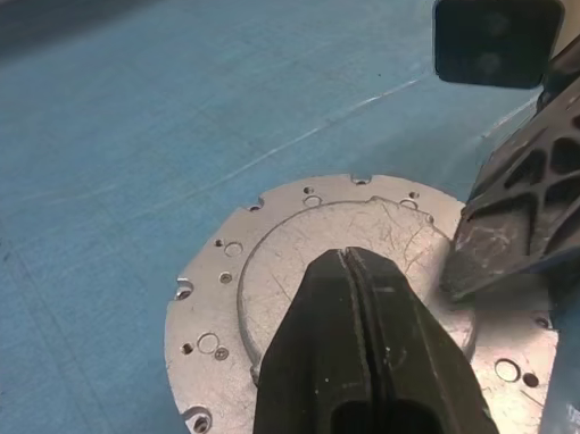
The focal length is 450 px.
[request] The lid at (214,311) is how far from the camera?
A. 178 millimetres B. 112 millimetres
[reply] B
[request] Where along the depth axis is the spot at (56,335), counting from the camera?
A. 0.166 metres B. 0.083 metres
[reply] A
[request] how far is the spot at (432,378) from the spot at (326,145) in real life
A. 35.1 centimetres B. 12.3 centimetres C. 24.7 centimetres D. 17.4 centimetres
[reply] D
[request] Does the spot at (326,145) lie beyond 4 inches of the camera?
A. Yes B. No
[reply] A
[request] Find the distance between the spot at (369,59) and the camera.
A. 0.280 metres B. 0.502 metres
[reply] A
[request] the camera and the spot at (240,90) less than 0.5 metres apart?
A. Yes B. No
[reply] A
